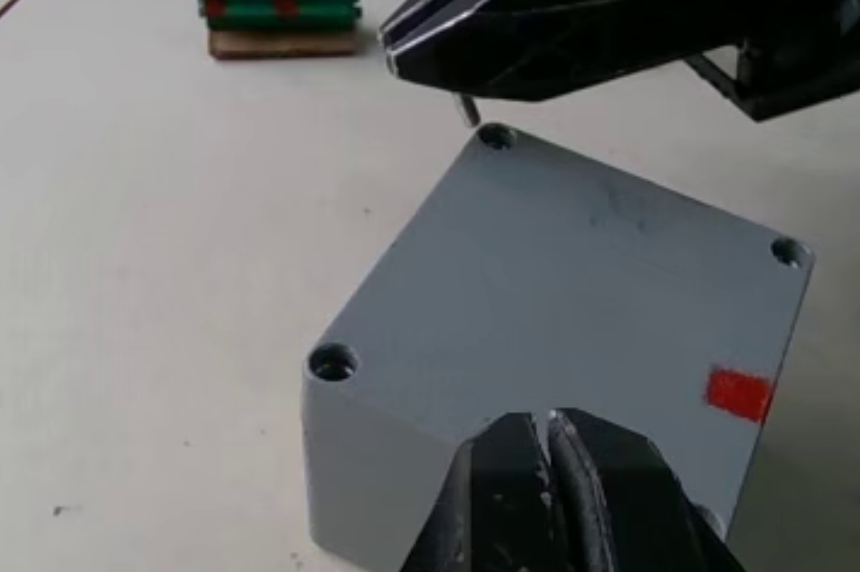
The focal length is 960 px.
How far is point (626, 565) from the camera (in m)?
0.067
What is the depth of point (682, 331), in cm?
15.7
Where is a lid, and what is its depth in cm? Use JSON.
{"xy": [566, 312], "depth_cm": 15.7}
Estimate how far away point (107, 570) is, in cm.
18.5
